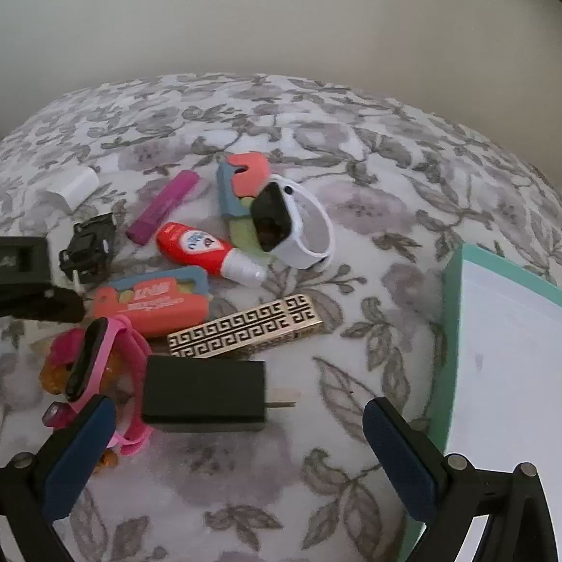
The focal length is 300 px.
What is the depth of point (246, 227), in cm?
18.8
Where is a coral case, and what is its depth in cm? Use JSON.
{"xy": [154, 303], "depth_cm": 15.8}
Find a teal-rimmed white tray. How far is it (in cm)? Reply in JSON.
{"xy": [455, 308], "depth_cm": 13.1}
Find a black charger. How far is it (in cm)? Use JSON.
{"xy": [203, 395], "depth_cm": 11.3}
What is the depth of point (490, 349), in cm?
13.6
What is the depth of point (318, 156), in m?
0.24
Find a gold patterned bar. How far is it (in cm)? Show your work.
Position in the image: (246, 327)
Opposite edges: (238, 312), (249, 348)
Size in the image = sqrt((249 - 238)^2 + (348 - 312)^2) = 38 px
Actual size ≈ 2.0 cm
Distance from the camera = focal length * actual size / size in the image = 300 * 2.0 / 38 = 15.8 cm
